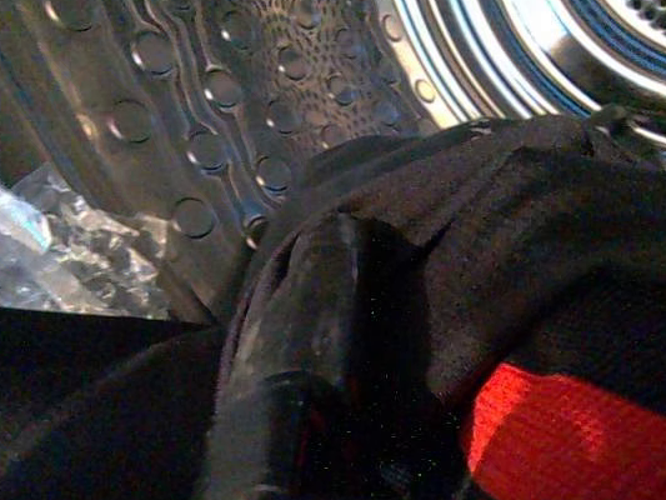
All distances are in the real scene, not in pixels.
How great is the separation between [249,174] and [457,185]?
215 millimetres

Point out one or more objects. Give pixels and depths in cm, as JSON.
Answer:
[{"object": "washer drum", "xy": [550, 25], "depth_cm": 43.9}]

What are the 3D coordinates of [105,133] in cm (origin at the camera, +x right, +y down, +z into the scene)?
(-11.1, -5.7, 24.7)

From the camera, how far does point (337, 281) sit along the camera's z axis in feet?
0.237

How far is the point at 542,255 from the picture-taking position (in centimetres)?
7.1

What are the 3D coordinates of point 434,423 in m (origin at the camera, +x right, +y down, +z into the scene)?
(0.015, 0.026, 0.075)

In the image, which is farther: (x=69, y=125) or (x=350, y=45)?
(x=350, y=45)

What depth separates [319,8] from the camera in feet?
1.312

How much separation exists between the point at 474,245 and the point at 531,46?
17.53 inches

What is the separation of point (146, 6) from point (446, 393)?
28.3 cm

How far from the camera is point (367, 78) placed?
1.419 ft

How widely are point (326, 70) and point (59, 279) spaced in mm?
302

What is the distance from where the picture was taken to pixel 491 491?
66mm

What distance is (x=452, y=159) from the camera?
99 mm

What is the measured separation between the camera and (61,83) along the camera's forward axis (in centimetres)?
24.1

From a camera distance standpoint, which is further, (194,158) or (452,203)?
(194,158)

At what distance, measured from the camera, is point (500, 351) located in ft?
0.233

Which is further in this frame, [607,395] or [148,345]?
[148,345]
